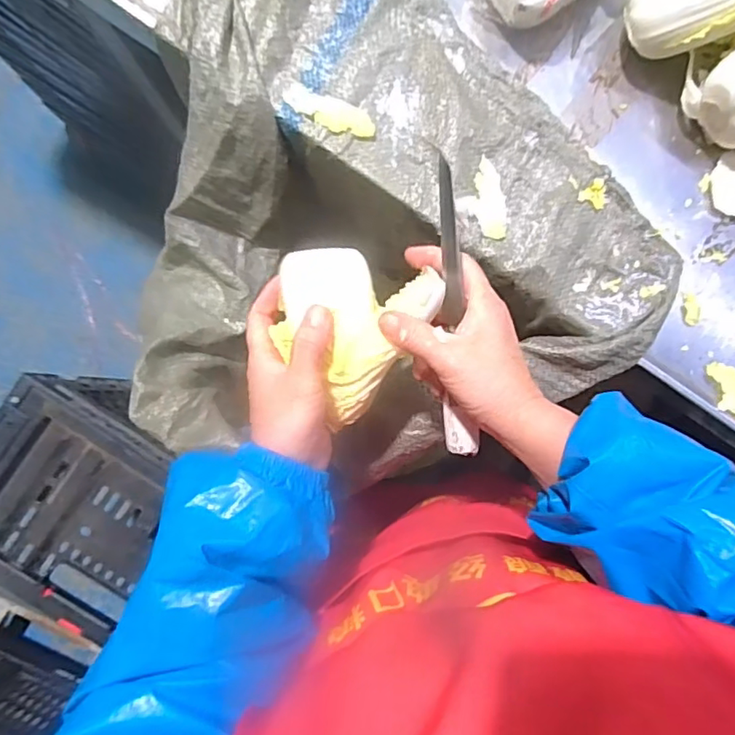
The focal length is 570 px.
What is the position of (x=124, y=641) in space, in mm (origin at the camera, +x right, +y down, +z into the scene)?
(-136, 159, 333)

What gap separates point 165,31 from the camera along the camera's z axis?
1.610 feet

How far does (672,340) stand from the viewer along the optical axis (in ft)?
1.610

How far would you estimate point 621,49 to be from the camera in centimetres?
49.8

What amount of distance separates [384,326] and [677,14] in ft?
1.096

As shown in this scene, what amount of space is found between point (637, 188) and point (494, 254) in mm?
145

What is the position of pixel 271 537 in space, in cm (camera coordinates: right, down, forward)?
(-5.3, 10.1, 33.5)

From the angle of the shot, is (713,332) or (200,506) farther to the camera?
(713,332)

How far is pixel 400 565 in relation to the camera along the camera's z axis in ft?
1.320

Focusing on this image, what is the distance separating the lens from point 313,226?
68.1cm

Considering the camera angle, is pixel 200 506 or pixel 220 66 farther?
pixel 220 66

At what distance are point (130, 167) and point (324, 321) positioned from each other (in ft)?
3.179

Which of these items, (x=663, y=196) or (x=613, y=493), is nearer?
(x=613, y=493)

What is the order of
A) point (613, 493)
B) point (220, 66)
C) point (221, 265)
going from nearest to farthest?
point (613, 493), point (220, 66), point (221, 265)

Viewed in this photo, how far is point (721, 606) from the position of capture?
0.263 metres

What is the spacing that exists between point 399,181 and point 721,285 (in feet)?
0.989

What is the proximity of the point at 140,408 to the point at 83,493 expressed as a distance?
0.237 meters

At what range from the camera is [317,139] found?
49.3 centimetres

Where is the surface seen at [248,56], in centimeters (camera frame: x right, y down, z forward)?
(-8.5, -23.3, 48.2)

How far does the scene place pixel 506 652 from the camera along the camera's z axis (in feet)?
0.719

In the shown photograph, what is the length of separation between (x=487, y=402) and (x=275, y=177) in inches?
11.64

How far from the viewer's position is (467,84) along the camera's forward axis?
48.9cm

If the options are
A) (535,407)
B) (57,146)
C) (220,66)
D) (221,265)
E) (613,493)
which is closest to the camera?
(613,493)
